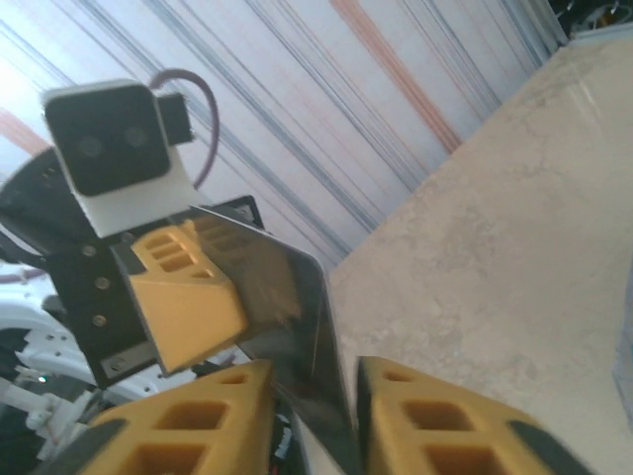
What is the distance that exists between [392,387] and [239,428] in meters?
0.030

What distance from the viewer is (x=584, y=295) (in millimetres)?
353

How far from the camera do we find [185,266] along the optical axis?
5.38 inches

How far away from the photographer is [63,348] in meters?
0.428

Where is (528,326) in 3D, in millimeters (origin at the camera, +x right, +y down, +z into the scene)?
(206, 87, 372)

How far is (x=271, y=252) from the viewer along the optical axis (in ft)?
0.282

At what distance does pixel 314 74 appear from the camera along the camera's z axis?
0.670 meters

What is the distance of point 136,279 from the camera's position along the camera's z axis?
12.4 centimetres

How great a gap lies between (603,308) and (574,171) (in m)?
0.199

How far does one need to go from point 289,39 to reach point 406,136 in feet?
0.895

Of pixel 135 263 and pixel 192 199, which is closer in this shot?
pixel 135 263

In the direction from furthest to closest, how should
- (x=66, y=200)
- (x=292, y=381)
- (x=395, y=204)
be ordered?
(x=395, y=204), (x=66, y=200), (x=292, y=381)

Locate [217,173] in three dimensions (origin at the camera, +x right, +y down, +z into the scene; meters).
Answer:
(-0.172, -0.109, 0.690)

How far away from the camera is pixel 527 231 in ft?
1.483

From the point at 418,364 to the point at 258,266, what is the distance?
39.0cm

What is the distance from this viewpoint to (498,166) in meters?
0.575

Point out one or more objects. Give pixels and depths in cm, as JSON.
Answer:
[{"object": "black credit card", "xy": [289, 287], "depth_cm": 8.3}]

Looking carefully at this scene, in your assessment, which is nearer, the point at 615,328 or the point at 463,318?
the point at 615,328
